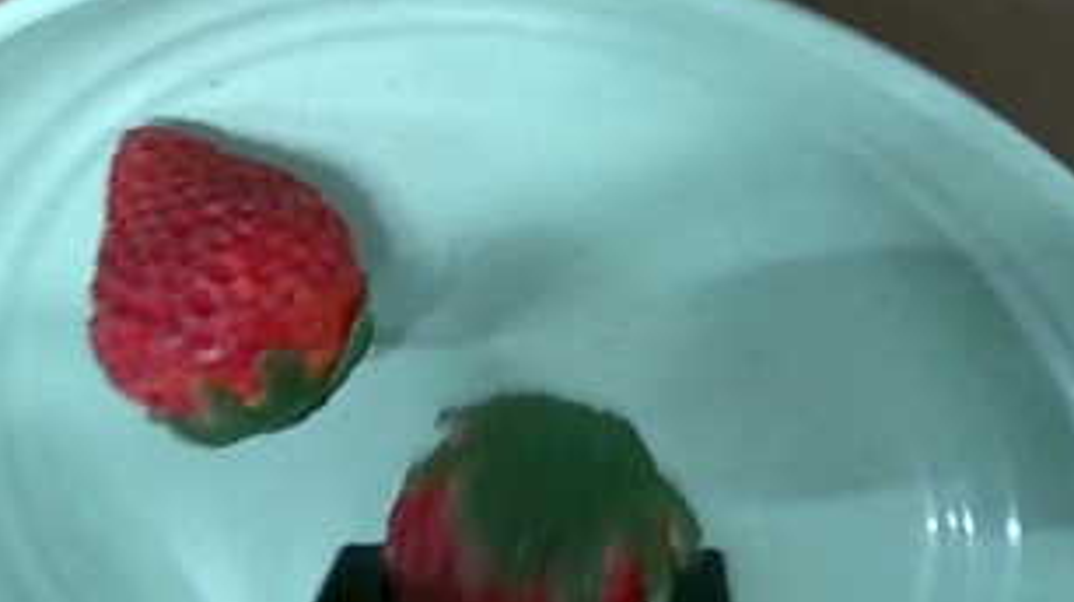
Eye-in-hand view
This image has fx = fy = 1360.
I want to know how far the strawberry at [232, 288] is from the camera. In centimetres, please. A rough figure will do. 15 cm
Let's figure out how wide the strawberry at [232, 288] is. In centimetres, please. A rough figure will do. 3 cm
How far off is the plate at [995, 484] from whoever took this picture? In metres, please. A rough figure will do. 0.17 m
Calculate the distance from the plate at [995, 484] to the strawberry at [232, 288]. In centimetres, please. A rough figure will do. 10 cm
